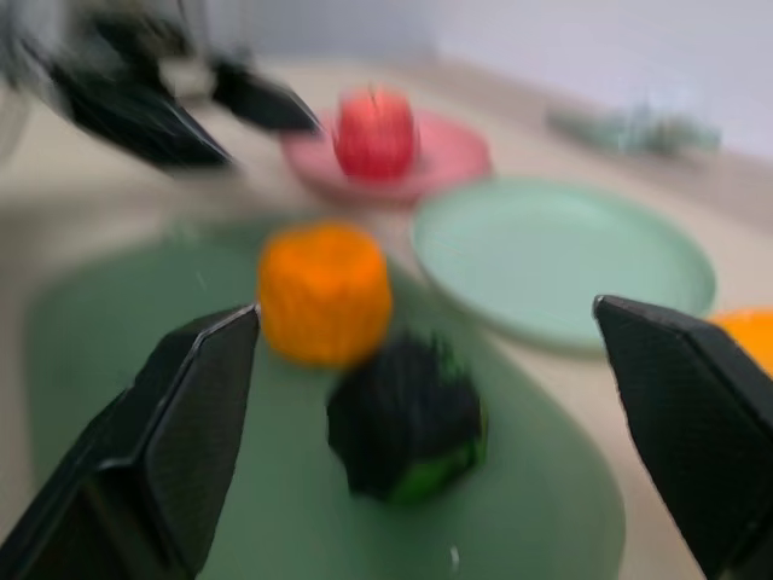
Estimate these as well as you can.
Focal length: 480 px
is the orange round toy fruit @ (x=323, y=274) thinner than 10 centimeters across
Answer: Yep
